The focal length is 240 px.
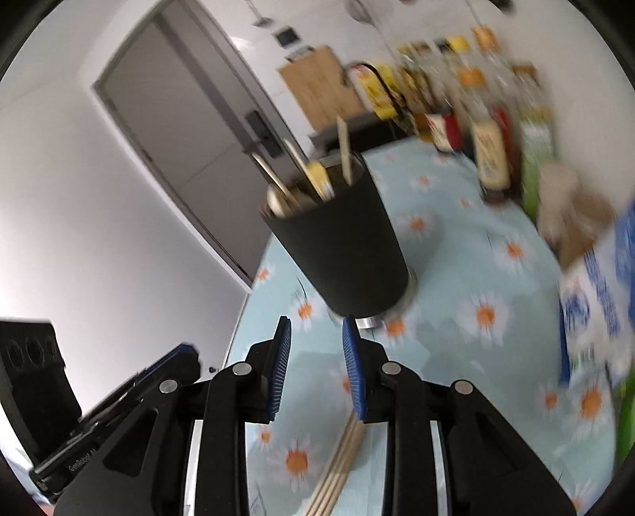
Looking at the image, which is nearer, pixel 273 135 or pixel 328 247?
pixel 328 247

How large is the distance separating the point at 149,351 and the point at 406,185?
4.716 ft

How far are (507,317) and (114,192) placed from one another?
1.71 metres

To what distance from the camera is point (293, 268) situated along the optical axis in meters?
0.42

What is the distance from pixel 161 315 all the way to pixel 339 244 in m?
1.43

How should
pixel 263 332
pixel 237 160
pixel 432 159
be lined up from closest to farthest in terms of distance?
pixel 263 332 < pixel 432 159 < pixel 237 160

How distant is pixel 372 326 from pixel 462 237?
170 millimetres

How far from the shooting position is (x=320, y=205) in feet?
0.56

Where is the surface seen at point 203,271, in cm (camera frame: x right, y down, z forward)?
(-79.4, 5.7, 161.2)

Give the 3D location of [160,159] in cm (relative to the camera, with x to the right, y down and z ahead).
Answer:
(-97.2, -65.1, 120.9)

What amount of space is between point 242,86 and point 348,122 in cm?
55.0

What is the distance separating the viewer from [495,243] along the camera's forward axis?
0.798ft

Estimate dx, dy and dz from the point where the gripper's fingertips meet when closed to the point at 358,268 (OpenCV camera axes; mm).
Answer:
(37, -32, 82)

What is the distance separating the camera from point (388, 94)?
2.488 feet

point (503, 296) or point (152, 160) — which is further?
point (152, 160)

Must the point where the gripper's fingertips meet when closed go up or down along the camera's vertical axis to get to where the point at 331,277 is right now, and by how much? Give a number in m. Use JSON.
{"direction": "up", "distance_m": 0.024}

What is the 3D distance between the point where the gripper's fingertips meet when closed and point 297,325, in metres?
0.20

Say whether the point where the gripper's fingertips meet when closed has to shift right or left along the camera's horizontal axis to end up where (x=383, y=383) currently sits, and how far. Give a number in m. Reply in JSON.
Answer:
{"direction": "right", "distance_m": 0.023}

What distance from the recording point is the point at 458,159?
0.41 m

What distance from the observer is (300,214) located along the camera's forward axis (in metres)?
0.17

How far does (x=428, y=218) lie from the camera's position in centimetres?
33.9

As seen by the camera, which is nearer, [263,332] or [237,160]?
[263,332]

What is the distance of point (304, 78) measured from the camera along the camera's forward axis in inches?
33.50

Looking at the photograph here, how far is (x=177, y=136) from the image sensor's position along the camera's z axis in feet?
3.64

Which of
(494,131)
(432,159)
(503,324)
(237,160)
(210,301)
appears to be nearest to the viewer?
(503,324)

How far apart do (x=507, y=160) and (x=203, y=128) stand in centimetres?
135.5

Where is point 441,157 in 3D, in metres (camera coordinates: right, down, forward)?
(0.277, -0.230, 0.444)
